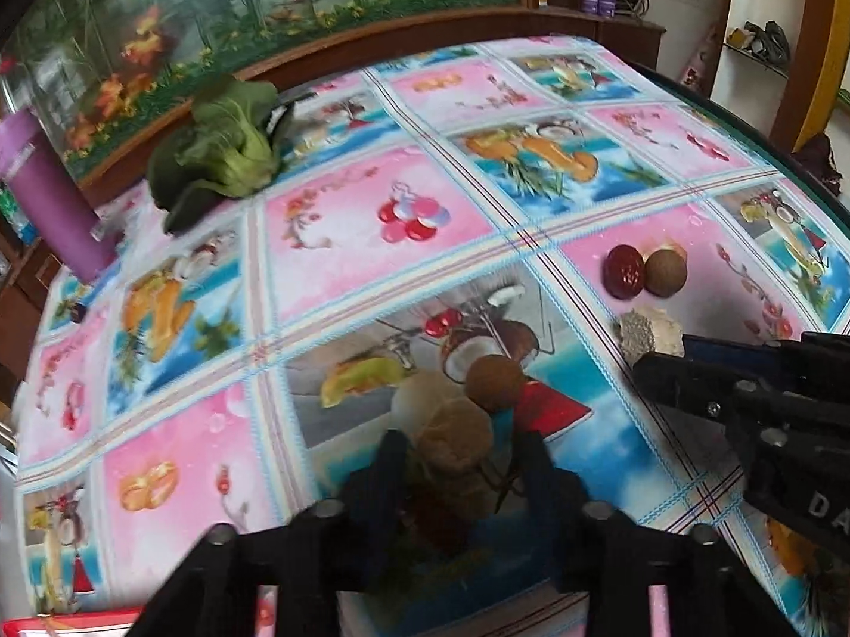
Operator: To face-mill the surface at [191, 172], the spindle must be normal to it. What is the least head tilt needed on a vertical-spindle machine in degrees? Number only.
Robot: 52
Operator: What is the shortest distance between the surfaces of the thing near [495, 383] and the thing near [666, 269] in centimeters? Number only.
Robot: 8
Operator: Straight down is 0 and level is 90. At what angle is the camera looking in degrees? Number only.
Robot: 36
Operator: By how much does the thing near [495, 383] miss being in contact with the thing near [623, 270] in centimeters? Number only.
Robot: 6
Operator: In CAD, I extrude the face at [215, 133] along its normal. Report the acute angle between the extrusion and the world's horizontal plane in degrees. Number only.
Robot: 27
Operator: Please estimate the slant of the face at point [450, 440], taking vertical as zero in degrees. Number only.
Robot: 84
